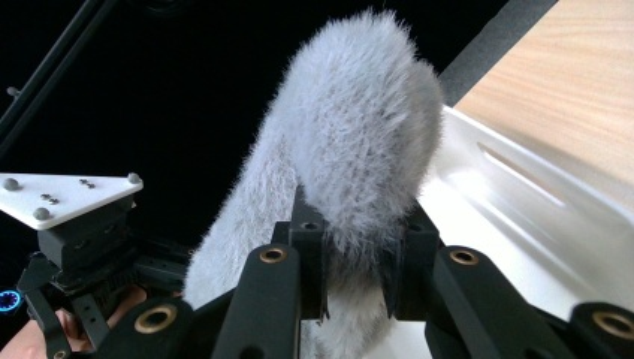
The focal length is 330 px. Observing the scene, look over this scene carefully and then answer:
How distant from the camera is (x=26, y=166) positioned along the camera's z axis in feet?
2.44

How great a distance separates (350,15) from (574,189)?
0.78 meters

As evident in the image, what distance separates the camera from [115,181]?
211 mm

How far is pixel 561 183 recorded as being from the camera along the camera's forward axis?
0.559 feet

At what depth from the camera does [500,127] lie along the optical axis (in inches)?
12.29

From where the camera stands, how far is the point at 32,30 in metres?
0.62

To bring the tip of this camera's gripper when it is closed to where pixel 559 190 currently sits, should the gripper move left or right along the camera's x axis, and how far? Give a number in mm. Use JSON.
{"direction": "right", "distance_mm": 126}

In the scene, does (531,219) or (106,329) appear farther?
(531,219)

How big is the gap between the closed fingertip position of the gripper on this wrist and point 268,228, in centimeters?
2.8

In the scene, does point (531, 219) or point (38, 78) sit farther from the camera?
point (38, 78)

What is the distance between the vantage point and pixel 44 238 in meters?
0.19

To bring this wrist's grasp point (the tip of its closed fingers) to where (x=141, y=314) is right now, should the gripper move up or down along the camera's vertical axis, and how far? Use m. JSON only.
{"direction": "down", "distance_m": 0.018}

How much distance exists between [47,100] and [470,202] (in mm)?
849

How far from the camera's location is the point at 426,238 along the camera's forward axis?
0.258 ft

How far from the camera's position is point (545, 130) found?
11.07 inches

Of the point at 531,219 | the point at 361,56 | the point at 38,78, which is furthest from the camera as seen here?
the point at 38,78

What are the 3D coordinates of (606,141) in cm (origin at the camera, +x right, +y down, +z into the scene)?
(22.1, -2.9, 24.6)

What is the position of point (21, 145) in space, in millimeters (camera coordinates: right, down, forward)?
(-659, -75, 722)

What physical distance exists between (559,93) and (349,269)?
308 mm

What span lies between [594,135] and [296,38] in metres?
0.70

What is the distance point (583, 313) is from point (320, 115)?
2.83 inches

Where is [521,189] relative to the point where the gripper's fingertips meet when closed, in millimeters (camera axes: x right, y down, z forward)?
(135, 0, 115)

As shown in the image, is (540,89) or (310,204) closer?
(310,204)

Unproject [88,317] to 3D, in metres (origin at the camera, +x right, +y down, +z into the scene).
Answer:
(-0.136, 0.083, 0.192)

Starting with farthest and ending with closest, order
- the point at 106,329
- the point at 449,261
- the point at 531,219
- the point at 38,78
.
the point at 38,78 > the point at 531,219 > the point at 106,329 > the point at 449,261

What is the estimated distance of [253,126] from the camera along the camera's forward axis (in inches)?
35.89
